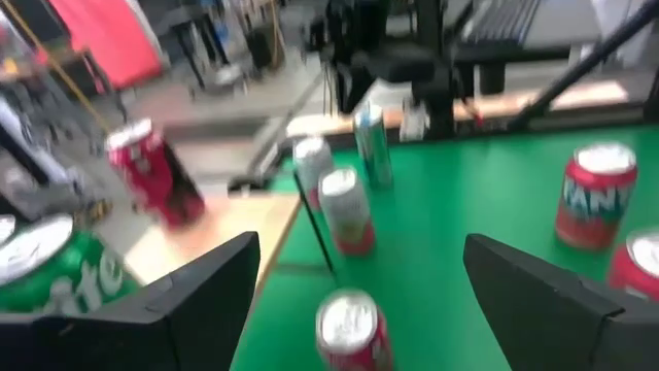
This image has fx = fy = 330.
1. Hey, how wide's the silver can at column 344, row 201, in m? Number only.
0.063
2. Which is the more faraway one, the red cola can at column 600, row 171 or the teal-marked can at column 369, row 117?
teal-marked can
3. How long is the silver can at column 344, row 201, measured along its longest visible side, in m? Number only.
0.130
